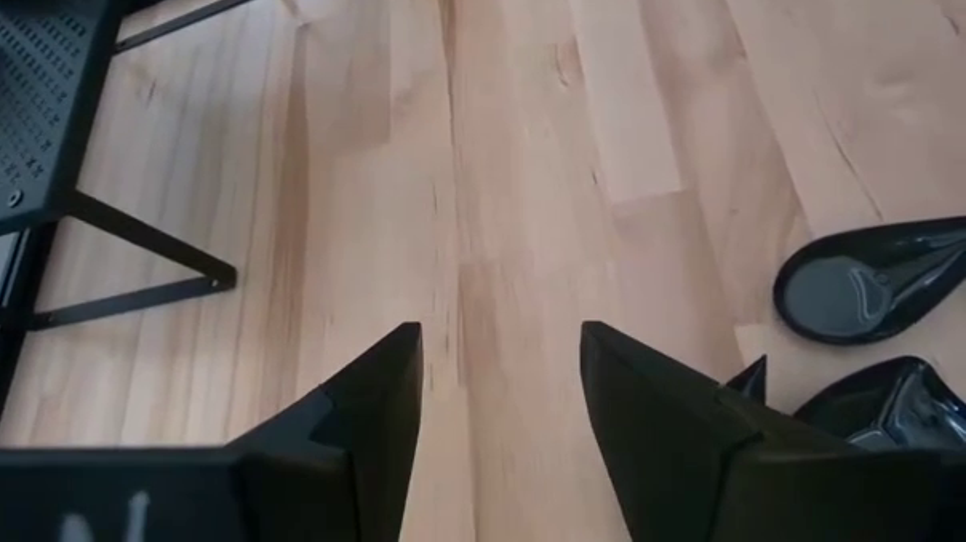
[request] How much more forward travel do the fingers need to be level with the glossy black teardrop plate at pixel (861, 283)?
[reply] To be level with the glossy black teardrop plate at pixel (861, 283), the gripper must still advance 116 mm.
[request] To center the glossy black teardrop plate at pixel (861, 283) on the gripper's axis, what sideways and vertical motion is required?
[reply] In the gripper's own frame, pointing the fingers straight at the glossy black teardrop plate at pixel (861, 283) calls for a shift of 170 mm right and 33 mm down.
